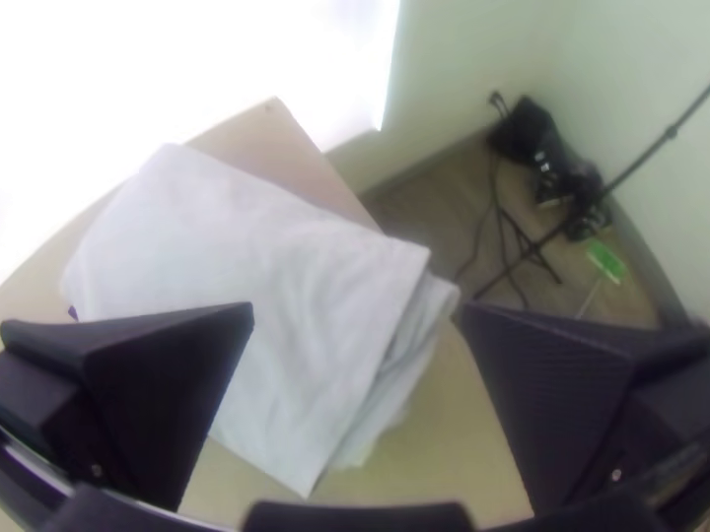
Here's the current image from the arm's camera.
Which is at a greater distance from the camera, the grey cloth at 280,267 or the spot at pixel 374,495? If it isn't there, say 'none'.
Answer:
the spot at pixel 374,495
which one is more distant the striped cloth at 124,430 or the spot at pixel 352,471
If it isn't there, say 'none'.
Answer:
none
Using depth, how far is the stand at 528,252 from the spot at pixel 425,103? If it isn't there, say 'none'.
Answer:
about 67.6 centimeters
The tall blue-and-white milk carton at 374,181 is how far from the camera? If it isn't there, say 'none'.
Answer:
none
